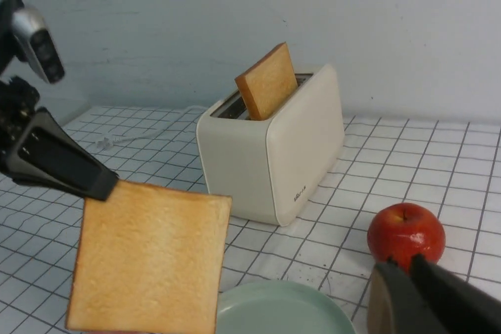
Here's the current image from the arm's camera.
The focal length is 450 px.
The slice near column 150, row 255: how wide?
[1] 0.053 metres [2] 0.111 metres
2

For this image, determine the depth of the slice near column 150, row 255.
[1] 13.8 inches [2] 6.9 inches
1

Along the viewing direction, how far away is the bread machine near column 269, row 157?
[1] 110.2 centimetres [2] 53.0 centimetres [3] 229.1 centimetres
2

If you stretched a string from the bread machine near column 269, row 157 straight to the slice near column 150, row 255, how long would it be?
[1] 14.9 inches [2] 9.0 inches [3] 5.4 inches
2

